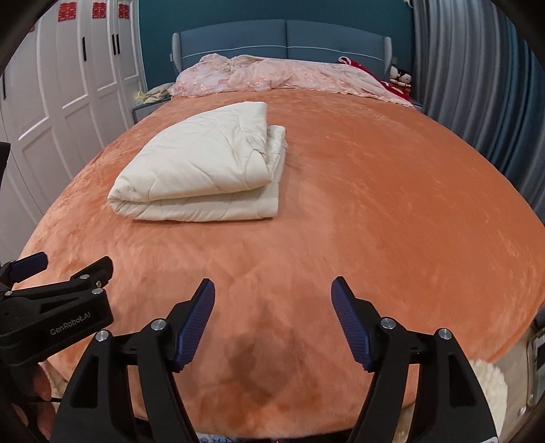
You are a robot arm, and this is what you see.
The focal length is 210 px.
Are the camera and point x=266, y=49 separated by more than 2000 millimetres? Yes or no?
no
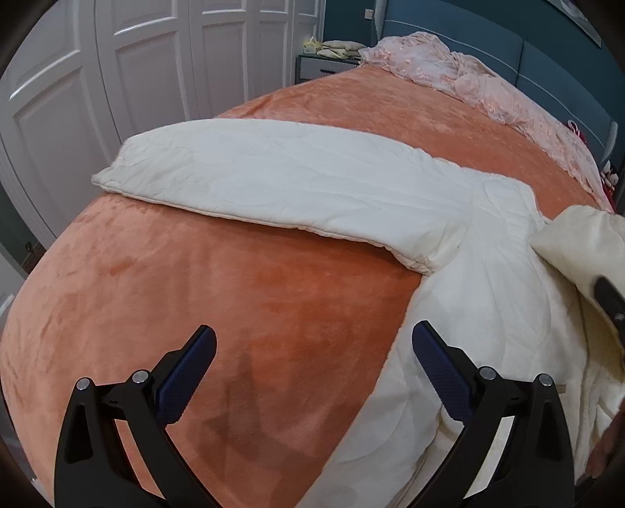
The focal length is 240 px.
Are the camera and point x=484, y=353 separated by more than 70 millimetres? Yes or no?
yes
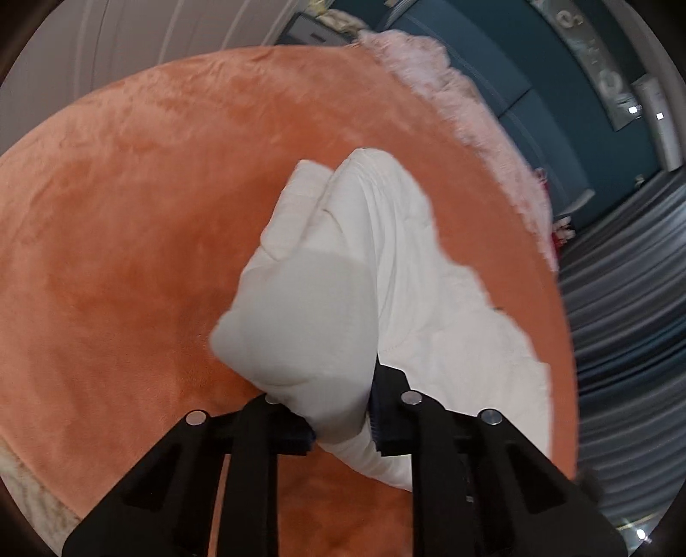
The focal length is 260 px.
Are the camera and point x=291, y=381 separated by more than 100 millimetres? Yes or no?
no
